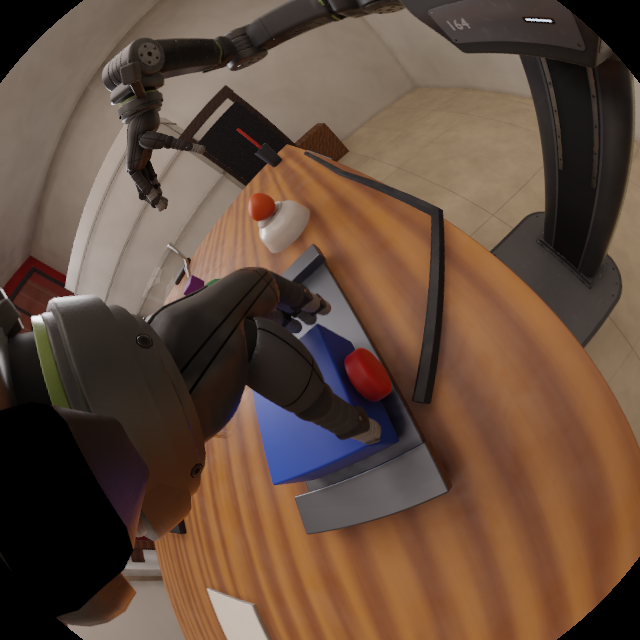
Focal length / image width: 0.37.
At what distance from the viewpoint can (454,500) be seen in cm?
12.0

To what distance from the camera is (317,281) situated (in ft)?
0.95

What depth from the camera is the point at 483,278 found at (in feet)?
0.56

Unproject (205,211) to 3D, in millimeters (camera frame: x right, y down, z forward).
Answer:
(-843, -799, 1503)

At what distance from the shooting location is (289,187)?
53.5 centimetres

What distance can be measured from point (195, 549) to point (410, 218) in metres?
0.67

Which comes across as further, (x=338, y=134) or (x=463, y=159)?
(x=338, y=134)

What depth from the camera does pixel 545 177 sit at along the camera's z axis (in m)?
0.32

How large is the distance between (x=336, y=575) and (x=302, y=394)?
0.740 ft

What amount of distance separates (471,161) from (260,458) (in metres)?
1.76

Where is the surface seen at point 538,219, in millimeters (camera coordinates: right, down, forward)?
(758, -349, 533)

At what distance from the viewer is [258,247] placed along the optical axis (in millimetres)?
494

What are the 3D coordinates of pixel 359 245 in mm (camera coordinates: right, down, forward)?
(49, -93, 288)

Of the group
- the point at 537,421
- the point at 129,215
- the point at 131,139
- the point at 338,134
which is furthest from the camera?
the point at 338,134

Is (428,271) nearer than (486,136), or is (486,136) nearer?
(428,271)

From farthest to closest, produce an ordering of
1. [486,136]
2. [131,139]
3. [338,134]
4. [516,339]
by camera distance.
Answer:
[338,134] → [486,136] → [131,139] → [516,339]

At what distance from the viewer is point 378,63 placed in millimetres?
1596

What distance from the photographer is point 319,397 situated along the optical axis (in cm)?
9.0

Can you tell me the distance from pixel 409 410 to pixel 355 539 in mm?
132

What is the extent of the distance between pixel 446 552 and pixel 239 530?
0.888ft

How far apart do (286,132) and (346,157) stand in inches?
30.51

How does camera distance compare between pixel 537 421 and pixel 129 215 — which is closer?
pixel 537 421

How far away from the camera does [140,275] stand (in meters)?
1.63
